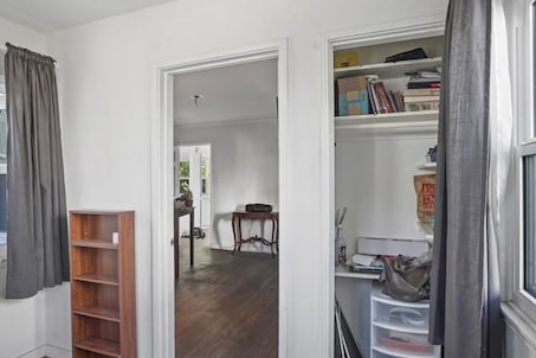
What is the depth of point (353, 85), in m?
2.175
